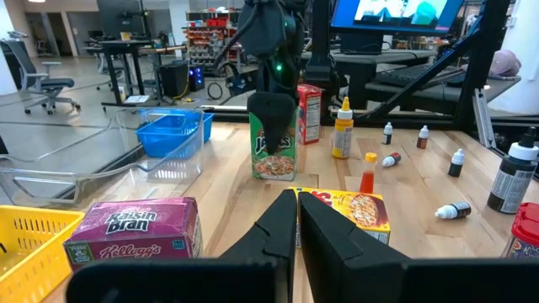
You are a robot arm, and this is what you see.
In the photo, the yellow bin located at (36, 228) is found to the left of the gripper.
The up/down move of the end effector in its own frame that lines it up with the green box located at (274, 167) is 14 cm down.
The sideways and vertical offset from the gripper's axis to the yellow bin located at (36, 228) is 30 cm to the left and 14 cm down.
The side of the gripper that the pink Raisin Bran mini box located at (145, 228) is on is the left.
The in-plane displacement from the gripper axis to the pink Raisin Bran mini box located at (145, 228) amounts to 9 cm to the left and 5 cm down.
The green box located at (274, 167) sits 38 cm from the gripper's fingertips.
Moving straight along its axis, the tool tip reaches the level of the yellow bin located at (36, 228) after 18 cm.
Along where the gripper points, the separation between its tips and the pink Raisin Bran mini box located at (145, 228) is 5 cm.
